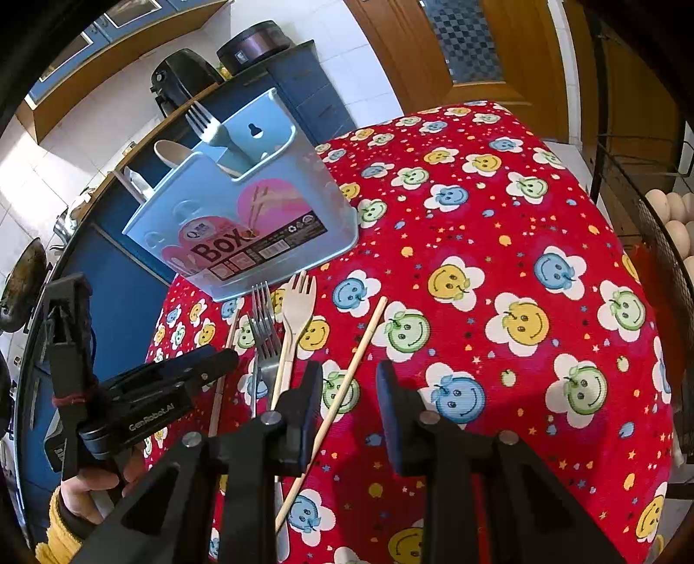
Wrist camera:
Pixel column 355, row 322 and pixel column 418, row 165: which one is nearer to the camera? pixel column 355, row 322
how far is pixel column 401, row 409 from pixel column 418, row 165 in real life 24.7 centimeters
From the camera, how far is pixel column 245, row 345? 22.6 centimeters
